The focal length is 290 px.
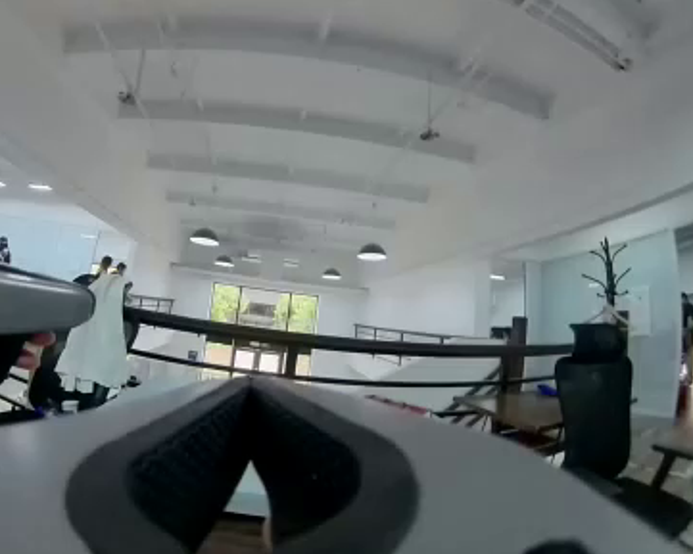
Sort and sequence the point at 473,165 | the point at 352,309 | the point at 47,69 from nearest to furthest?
the point at 47,69
the point at 473,165
the point at 352,309

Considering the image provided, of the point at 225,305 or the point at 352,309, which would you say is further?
the point at 352,309

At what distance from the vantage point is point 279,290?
652.2 centimetres

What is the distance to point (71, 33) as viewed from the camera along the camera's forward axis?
141.1 cm

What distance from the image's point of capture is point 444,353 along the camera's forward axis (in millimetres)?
1739

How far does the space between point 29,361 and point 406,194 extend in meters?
5.93

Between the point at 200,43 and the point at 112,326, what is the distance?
108.05 inches

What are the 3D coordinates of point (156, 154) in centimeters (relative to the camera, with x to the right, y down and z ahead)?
(-329.5, -217.7, 409.5)

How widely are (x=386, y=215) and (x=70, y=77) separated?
247.96 inches

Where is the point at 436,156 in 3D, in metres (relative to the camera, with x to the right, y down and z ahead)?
(1.468, -1.821, 4.379)

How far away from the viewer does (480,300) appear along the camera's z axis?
4957mm

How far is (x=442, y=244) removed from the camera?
5494 mm

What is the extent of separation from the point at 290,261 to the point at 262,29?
505.6 centimetres

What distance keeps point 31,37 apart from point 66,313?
152.44 inches

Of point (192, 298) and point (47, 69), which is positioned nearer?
point (47, 69)

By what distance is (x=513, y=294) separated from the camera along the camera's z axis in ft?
18.21

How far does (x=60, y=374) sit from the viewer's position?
0.83 m

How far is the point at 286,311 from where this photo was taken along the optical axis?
21.560 feet

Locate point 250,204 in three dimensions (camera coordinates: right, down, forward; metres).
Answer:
(-1.973, -1.526, 5.703)

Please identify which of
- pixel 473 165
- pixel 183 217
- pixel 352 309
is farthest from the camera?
pixel 352 309

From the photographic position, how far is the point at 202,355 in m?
6.94

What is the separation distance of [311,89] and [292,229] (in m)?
3.89

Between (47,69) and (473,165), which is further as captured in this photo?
(473,165)
